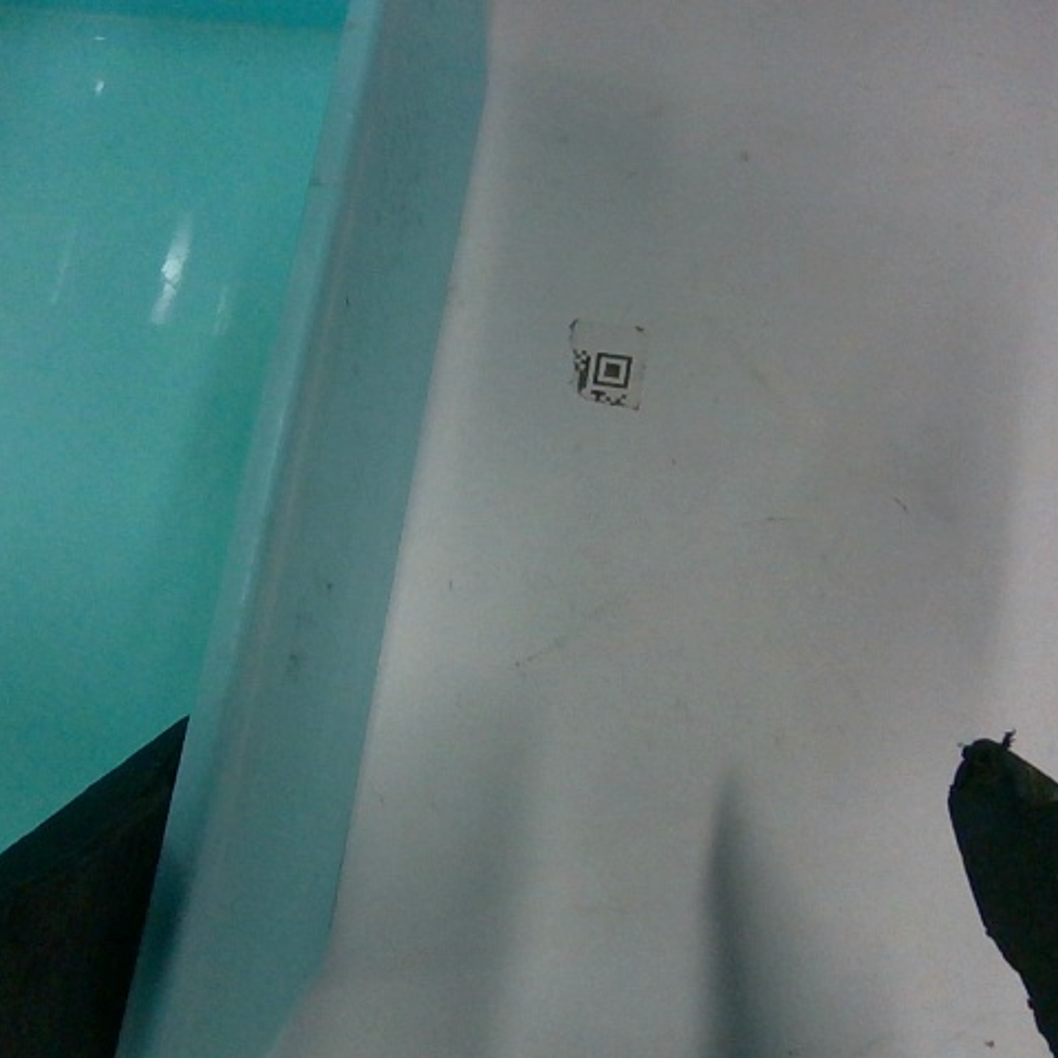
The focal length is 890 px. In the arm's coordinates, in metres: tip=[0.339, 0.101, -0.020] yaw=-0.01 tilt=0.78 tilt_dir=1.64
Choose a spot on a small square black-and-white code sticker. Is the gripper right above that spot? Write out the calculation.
Small square black-and-white code sticker: at (611, 366)
Going straight down, the gripper lands at: (586, 758)
Gap right in the picture: about 0.006 m
Gap up in the picture: about 0.081 m
Picture right, in the arm's axes = (cos(yaw), sin(yaw)) = (cos(-0.01), sin(-0.01)) = (1.000, -0.010)
Picture up, in the arm's axes = (-sin(yaw), cos(yaw)) = (0.010, 1.000)
Move = gap right * picture right + gap up * picture up = 0.006 * (1.000, -0.010) + 0.081 * (0.010, 1.000) = (0.007, 0.081) m
Target = tip + move = (0.339, 0.101) + (0.007, 0.081) = (0.346, 0.182) m
Distance to move = sqrt(0.007^2 + 0.081^2) = 0.081 m
Lined up (within 0.02 m)? 0.081 >= 0.02, so no
